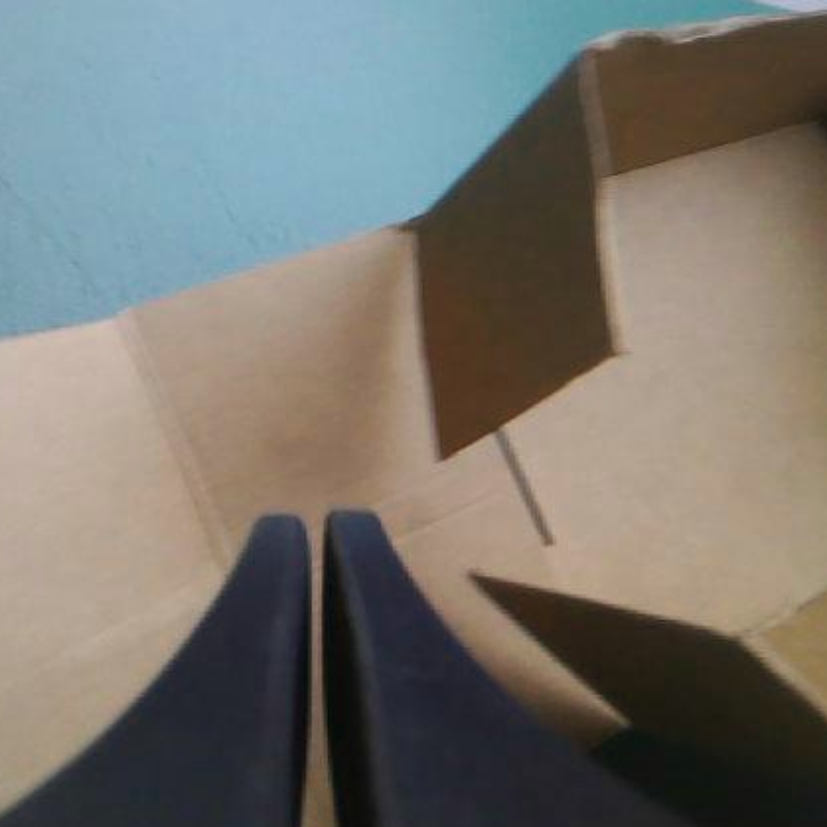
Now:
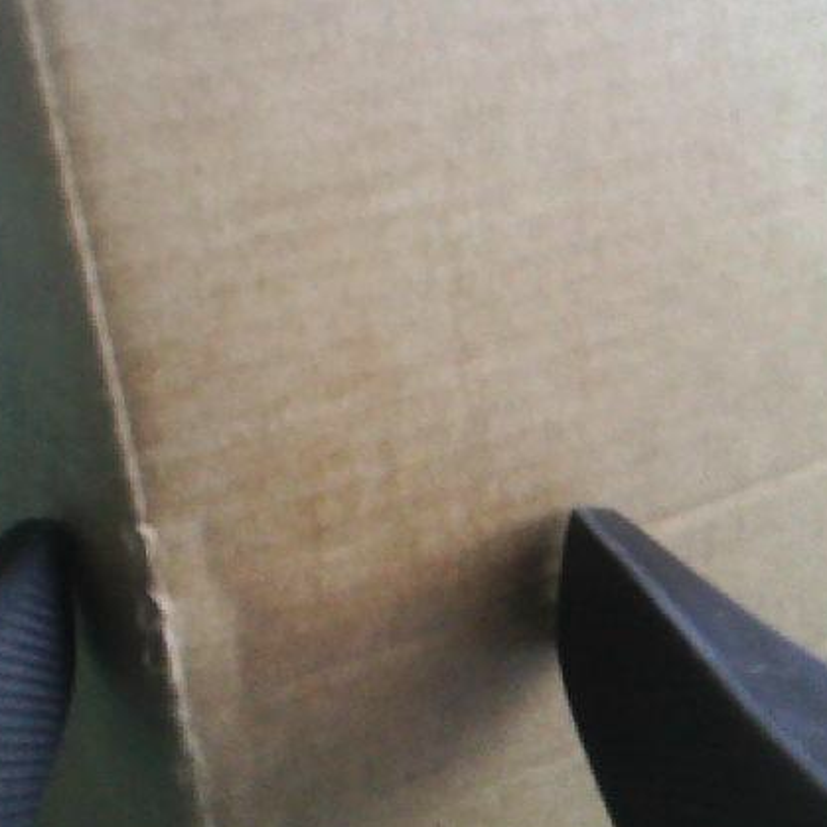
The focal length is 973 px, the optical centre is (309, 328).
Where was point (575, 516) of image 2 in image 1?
on the gripper
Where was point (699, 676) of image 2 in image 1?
on the gripper
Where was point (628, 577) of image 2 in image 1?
on the gripper
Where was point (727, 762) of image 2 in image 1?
on the gripper
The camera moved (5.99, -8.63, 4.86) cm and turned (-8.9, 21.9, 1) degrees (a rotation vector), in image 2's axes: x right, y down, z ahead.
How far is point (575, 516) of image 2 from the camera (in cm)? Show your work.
Same point in image 1: it moves with the camera, so can't triangulate
Depth ≈ 11.3 cm
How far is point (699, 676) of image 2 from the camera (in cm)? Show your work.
Same point in image 1: it moves with the camera, so can't triangulate
Depth ≈ 8.3 cm
